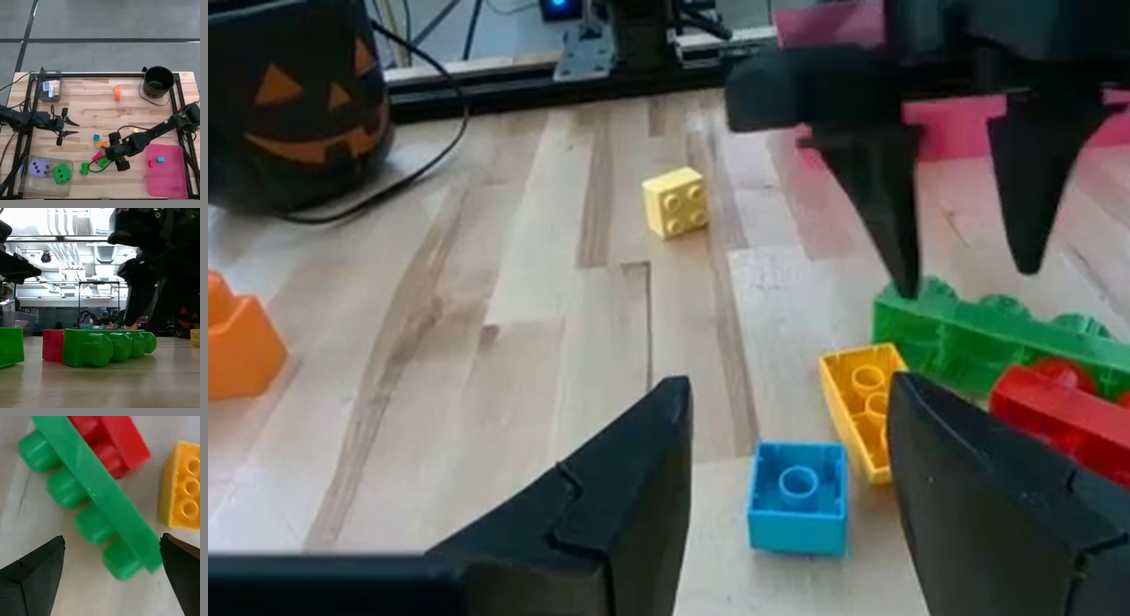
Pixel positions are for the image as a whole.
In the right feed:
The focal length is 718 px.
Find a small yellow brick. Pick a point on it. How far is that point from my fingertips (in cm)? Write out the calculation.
Where the fingertips would meet: at (796, 403), depth ≈ 11.0 cm
Small yellow brick: at (676, 201), depth ≈ 42.1 cm
Forward = object depth − fingertip depth = 42.1 − 11.0 = 31.1 cm
Right of the fingertips ≈ -4.2 cm
Down from the fingertips ≈ -6.4 cm
Distance = √(forward² + right² + down²) = √(31.1² + (-4.2)² + (-6.4)²) = 32.0 cm
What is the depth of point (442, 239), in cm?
44.8
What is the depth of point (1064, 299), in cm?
34.8
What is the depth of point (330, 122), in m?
0.473
